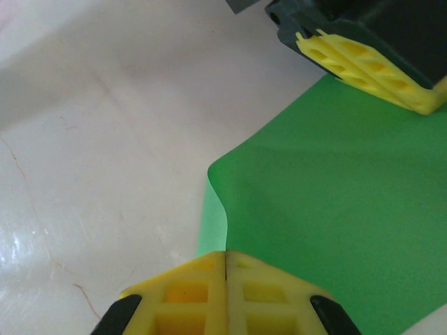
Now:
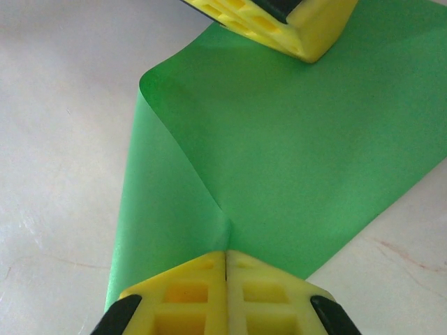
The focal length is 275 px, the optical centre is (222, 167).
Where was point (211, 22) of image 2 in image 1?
[325, 74]
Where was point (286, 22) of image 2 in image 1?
[430, 88]
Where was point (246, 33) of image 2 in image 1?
[363, 87]
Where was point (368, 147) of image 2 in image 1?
out of view
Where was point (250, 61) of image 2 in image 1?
[364, 110]
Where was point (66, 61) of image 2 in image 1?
[187, 98]
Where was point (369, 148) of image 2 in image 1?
out of view
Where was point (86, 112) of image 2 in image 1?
[205, 142]
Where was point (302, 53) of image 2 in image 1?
[424, 108]
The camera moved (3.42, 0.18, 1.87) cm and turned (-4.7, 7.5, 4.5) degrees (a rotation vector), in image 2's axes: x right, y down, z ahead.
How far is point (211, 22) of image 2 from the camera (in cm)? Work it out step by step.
Match in image 1: (325, 74)
Lens distortion: small
Corrected for the turn = (325, 74) rotated by (4.7, -7.5, -4.5) degrees = (280, 46)
Shift in x = 280 - 211 = 69 px
Pixels from centre = 280 - 222 = 58 px
Depth = (focal length * move right - pixels from centre * move ahead) / shift = (275 * 3.42 - 58 * 1.87) / 69 = (940.5 - 108.46) / 69 = 832.04 / 69 = 12.1 cm
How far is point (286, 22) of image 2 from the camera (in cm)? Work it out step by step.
Match in image 1: (430, 88)
Lens distortion: small
Corrected for the turn = (430, 88) rotated by (4.7, -7.5, -4.5) degrees = (376, 57)
Shift in x = 376 - 286 = 90 px
Pixels from centre = 376 - 222 = 154 px
Depth = (focal length * move right - pixels from centre * move ahead) / shift = (275 * 3.42 - 154 * 1.87) / 90 = (940.5 - 287.98) / 90 = 652.52 / 90 = 7.3 cm
